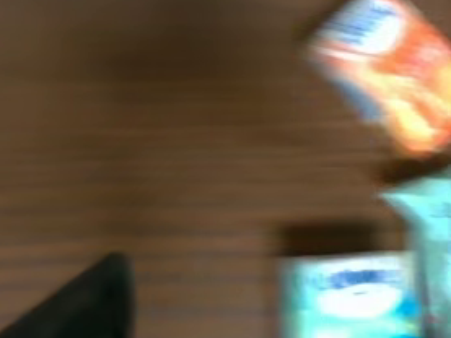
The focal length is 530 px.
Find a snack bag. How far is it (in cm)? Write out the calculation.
Position in the image: (415, 88)
Opposite edges: (359, 112), (436, 31)
Apparent size = √((436 − 359)² + (112 − 31)²) = 112 px
Real size ≈ 5.3 cm
Distance = focal length × real size ÷ apparent size = 530 × 5.3 ÷ 112 = 25.1 cm
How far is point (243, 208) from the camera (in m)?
0.24
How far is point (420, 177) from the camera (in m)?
0.27
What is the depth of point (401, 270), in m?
0.22
